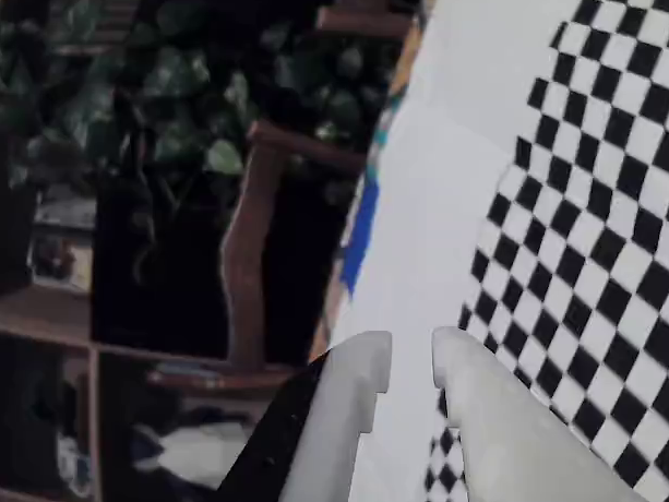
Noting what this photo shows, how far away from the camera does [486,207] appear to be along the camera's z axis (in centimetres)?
38.0

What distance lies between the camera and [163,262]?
0.965 metres

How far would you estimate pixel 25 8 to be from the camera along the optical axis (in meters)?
0.942

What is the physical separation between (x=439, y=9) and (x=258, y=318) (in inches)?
19.05

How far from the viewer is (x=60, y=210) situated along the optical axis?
1.114 metres

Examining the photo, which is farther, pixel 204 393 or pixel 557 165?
pixel 204 393

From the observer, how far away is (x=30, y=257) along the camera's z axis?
1145 millimetres

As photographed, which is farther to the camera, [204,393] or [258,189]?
[204,393]

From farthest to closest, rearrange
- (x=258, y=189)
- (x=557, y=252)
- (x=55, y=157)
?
(x=55, y=157), (x=258, y=189), (x=557, y=252)

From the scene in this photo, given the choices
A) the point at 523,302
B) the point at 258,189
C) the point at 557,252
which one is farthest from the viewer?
the point at 258,189

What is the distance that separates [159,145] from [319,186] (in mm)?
299

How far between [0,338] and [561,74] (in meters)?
1.368

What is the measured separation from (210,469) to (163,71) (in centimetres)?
88.2

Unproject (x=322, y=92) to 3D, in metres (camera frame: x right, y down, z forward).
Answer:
(-0.022, -0.256, 0.941)

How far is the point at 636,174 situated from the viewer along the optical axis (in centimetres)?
25.0

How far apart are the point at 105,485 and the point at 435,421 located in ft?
3.766

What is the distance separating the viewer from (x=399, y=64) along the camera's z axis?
1.786 ft

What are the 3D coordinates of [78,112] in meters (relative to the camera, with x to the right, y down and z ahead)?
(-0.413, -0.215, 0.839)

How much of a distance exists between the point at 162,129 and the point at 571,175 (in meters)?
0.724

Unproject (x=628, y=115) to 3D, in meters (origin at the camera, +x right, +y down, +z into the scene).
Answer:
(0.143, -0.067, 0.258)

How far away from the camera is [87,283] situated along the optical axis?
1.164 meters

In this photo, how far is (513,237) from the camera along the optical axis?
348 mm
